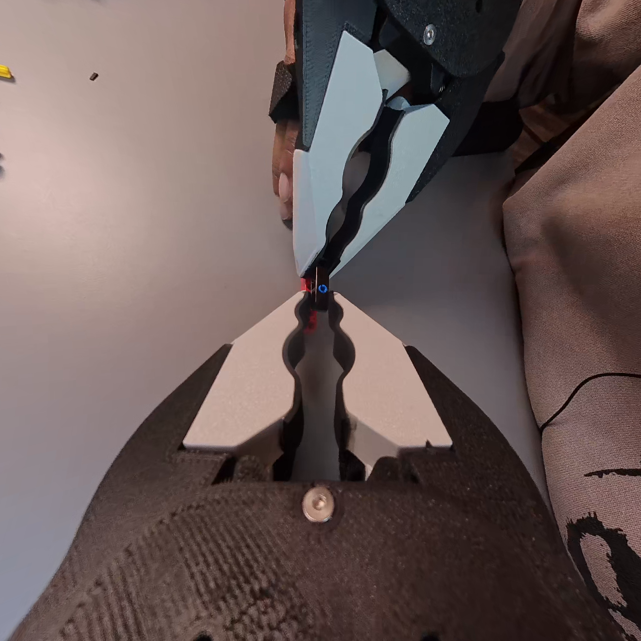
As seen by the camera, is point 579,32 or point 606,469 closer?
point 606,469

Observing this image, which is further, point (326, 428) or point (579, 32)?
point (579, 32)

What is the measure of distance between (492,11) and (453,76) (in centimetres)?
2.2

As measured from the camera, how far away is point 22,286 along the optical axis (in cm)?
12.0

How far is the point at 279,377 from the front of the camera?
3.24 inches

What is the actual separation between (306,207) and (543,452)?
0.228 meters

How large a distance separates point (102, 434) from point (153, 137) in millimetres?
165

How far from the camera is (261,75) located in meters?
0.207

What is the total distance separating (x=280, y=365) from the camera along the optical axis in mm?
87

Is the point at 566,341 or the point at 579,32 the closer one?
the point at 566,341

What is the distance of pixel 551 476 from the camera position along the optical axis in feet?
0.594

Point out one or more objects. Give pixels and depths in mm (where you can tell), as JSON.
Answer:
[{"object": "beige garment", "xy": [582, 277], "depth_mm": 188}, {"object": "blue pin", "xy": [322, 287]}]

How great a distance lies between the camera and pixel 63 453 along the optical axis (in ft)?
0.359

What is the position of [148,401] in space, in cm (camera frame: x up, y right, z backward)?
(-3.8, -8.0, -12.5)

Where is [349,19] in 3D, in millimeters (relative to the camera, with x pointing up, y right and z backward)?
(108, 11, -97)

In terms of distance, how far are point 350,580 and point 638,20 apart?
14.90 inches

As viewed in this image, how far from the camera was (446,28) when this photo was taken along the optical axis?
4.17 inches

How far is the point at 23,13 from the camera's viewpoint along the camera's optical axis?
153mm
